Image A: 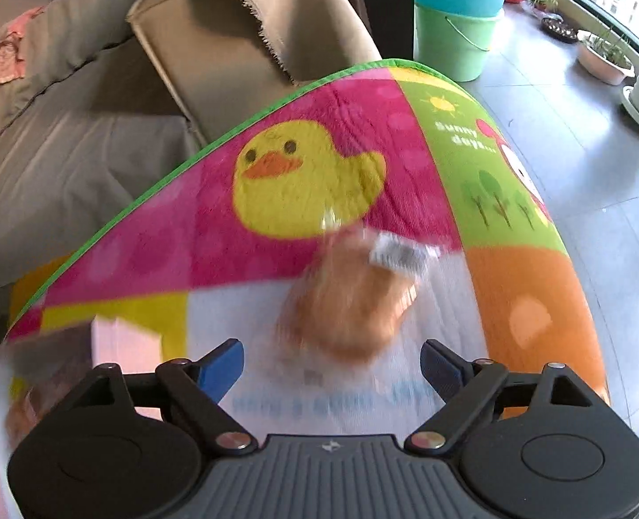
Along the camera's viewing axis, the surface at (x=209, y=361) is 10 cm out.
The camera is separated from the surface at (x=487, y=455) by 4 cm.
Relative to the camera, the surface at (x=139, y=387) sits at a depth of 7 cm.
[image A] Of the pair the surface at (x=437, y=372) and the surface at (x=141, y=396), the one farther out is the surface at (x=437, y=372).
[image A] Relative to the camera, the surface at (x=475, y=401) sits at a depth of 6 cm.
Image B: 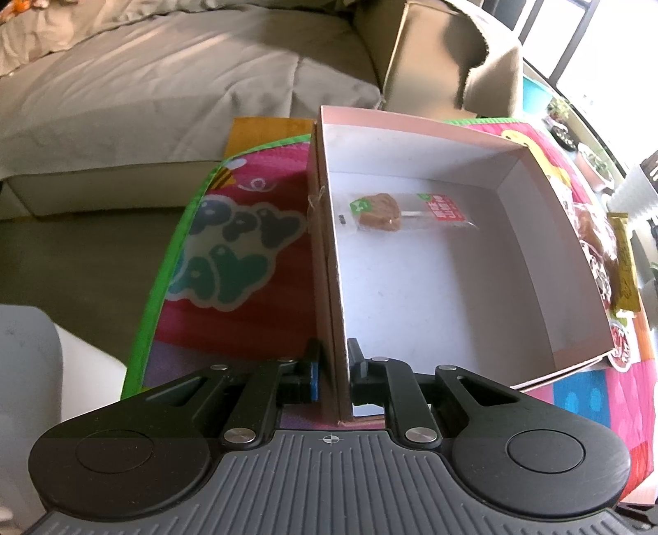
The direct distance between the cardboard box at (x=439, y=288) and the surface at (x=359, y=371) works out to 12 cm.
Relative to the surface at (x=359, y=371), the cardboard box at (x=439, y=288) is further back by 9 cm.
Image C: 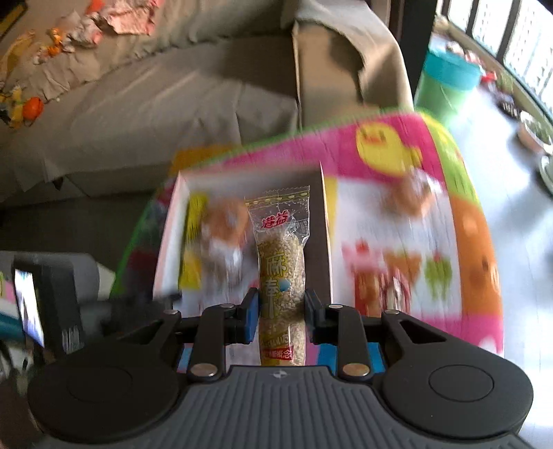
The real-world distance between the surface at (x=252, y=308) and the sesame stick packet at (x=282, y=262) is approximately 3 cm.
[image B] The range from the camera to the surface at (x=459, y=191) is 23 cm.
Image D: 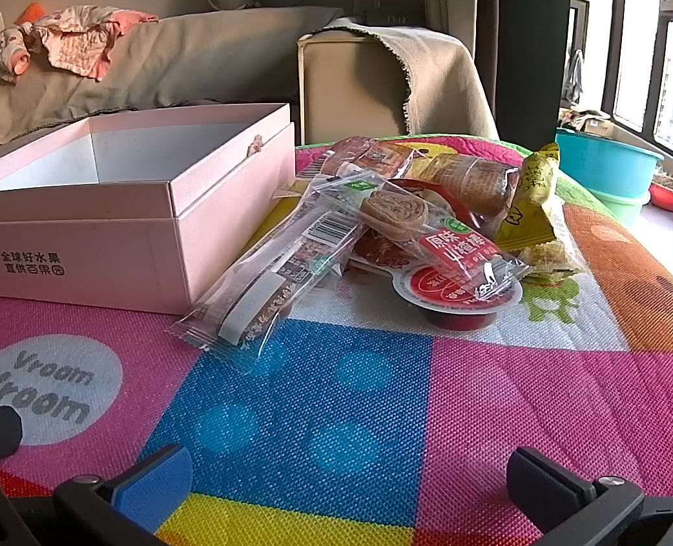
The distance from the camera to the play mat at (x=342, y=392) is 16 cm.
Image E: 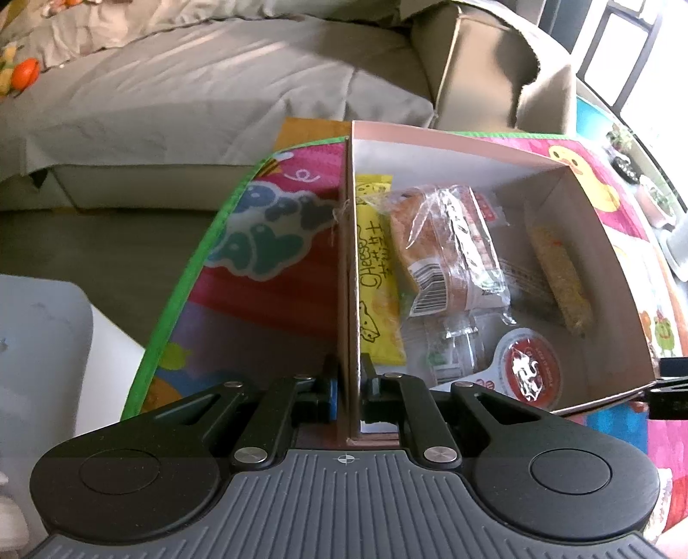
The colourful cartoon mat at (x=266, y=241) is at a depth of 20 cm.
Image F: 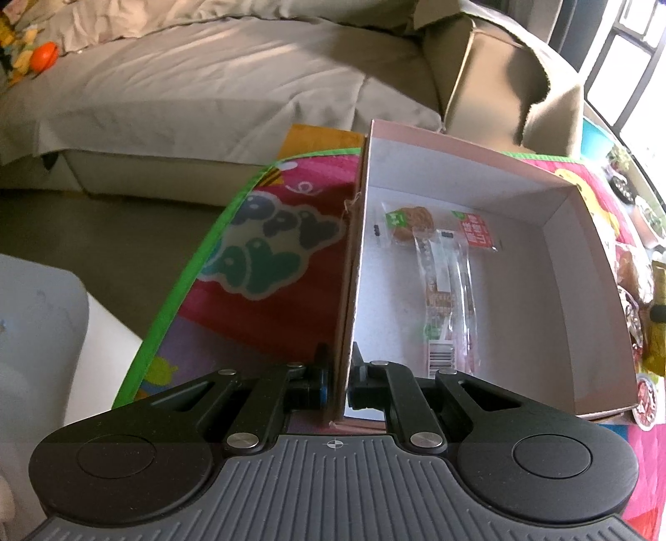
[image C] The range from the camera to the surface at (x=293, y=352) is 11 cm.
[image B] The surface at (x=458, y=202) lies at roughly 23 cm from the camera.
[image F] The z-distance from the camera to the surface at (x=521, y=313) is 18 cm.
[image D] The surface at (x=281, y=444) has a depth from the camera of 14 cm.
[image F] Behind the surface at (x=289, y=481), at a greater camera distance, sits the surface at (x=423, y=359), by 12 cm.
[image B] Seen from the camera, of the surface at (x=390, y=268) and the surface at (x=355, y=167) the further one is the surface at (x=355, y=167).
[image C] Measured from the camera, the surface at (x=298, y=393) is 4 cm away.
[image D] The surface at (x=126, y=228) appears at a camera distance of 18 cm.
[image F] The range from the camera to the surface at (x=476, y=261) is 20 cm.
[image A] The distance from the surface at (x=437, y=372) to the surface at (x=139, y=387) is 12 cm.
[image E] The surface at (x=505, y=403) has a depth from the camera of 8 cm.
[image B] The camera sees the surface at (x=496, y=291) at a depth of 19 cm.
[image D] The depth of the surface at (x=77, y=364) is 17 cm.
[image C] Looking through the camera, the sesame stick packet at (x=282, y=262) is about 12 cm away.
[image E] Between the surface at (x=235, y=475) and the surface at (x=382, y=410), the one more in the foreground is the surface at (x=235, y=475).
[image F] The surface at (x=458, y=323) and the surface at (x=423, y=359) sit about 4 cm from each other.
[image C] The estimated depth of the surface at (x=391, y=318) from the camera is 8 cm.
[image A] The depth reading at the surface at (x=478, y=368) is 8 cm.
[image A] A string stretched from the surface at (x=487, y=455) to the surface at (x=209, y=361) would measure 10 cm.
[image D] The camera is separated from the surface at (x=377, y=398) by 16 cm.
